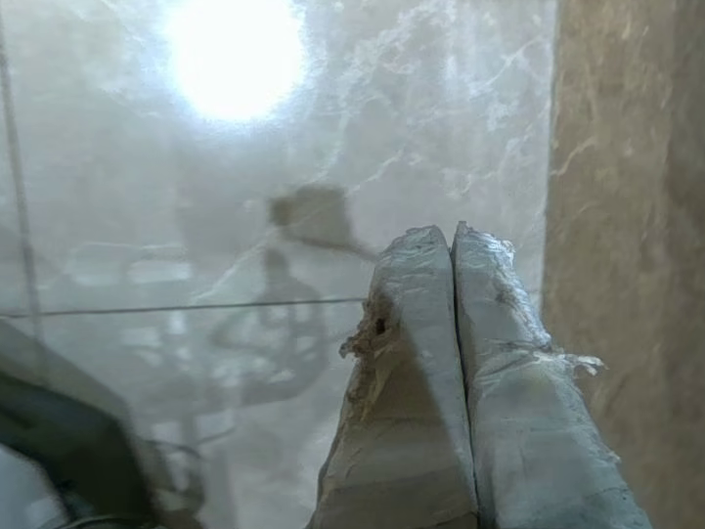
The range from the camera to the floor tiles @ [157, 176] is 57.3 centimetres.
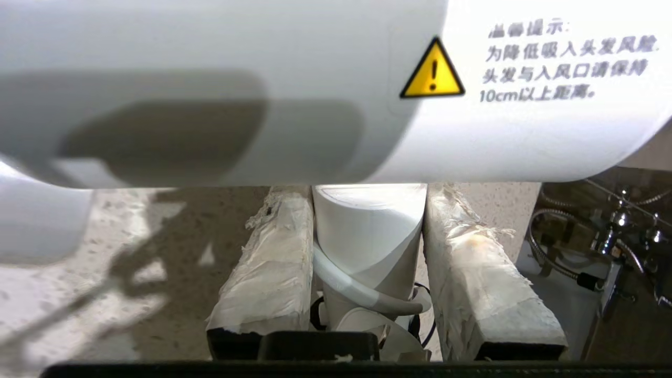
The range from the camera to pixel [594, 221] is 53.5 centimetres.
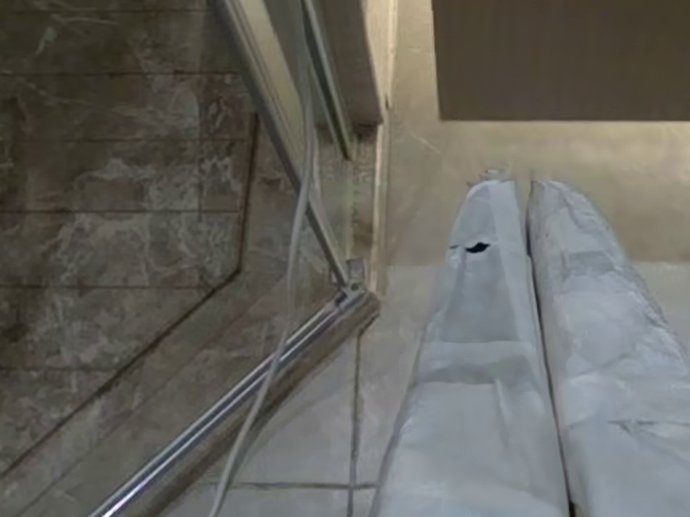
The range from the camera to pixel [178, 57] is 84.1 centimetres.
